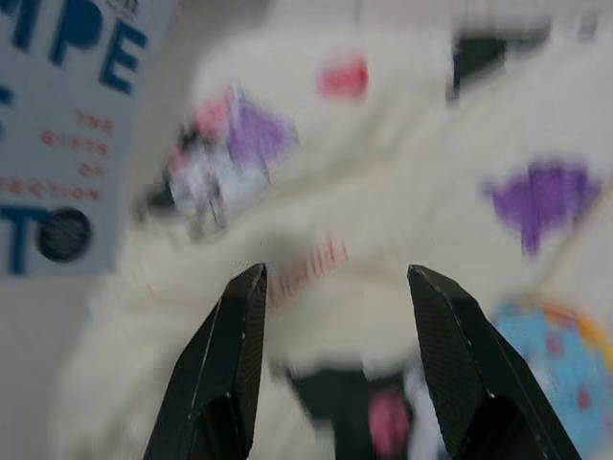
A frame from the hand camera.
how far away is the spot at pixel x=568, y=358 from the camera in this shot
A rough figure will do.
That's 31 centimetres.
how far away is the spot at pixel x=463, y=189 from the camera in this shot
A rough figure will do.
That's 43 centimetres.
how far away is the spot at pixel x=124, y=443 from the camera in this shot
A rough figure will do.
That's 33 centimetres.
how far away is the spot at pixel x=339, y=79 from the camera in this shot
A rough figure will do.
That's 51 centimetres.
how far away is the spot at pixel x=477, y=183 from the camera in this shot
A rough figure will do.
That's 42 centimetres.
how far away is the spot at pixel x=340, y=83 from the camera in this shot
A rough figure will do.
That's 51 centimetres.
